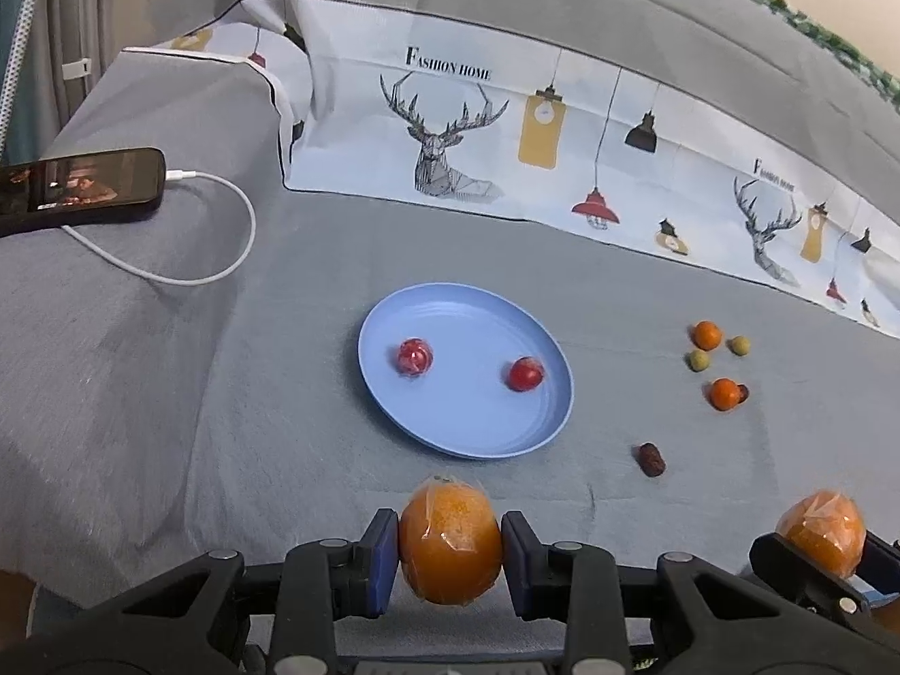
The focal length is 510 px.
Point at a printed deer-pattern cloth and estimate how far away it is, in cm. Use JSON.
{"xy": [536, 150], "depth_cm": 67.1}
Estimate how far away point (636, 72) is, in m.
0.612
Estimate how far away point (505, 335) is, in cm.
49.3
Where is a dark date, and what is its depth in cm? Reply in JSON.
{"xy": [650, 460], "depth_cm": 43.8}
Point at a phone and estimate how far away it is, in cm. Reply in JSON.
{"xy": [60, 194], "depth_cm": 23.4}
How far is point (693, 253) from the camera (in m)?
0.716
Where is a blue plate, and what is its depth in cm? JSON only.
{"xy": [468, 439], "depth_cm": 41.4}
